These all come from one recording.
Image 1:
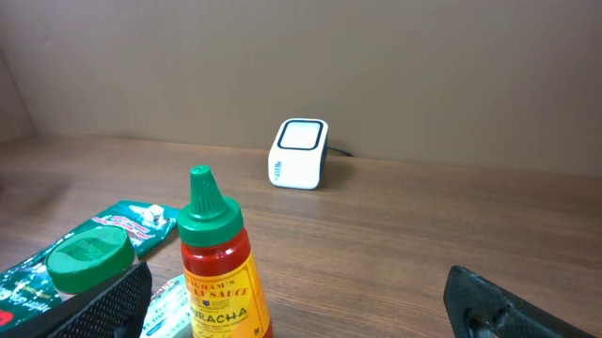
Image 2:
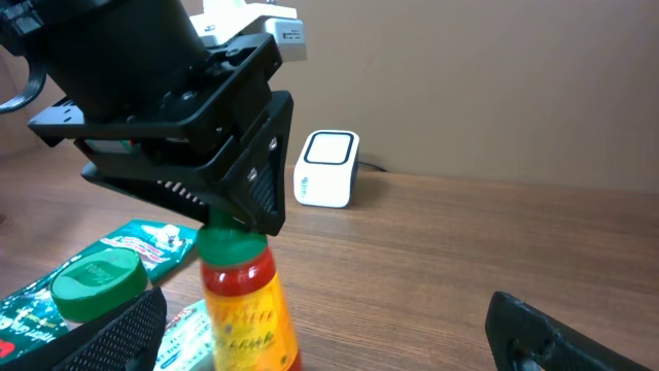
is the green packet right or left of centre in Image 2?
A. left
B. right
A
